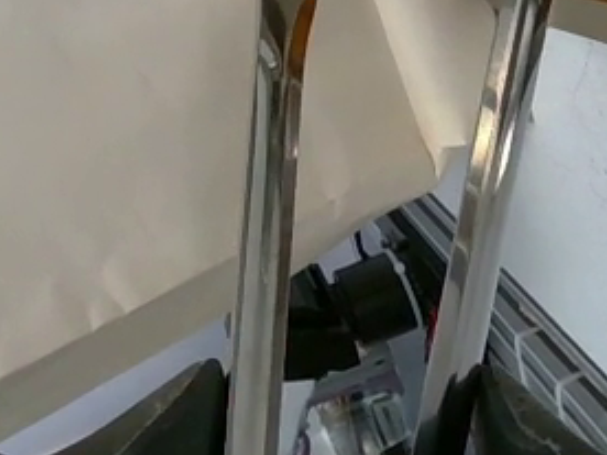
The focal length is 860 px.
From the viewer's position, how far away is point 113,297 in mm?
328

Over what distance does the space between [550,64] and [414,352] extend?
545 mm

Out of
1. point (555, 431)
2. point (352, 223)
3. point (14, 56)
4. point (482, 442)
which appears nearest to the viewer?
point (555, 431)

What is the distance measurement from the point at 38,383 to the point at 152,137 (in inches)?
4.37

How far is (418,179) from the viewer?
1.171 feet

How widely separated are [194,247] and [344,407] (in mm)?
887

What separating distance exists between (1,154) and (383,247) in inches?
16.97

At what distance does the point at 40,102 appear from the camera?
305mm

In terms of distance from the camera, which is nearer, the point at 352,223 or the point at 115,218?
the point at 115,218

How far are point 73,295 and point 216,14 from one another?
11.4 cm

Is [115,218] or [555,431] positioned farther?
[115,218]

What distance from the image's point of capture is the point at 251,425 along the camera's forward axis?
136 mm

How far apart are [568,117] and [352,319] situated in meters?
0.327

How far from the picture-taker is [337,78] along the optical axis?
33.0 centimetres

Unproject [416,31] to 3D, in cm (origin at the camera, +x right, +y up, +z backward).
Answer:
(4.3, 7.3, -32.7)

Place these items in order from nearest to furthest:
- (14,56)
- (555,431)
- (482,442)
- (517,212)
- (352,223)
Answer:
(555,431), (482,442), (14,56), (352,223), (517,212)

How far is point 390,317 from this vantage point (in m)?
0.614

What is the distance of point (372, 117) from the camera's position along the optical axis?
339mm

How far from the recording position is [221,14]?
309 mm

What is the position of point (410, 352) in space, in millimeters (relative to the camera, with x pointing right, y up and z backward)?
(107, -125, -849)

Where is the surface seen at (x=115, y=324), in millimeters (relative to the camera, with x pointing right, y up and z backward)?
(-71, -37, -334)

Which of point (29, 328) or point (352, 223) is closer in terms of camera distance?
point (29, 328)

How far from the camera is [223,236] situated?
33.2 cm
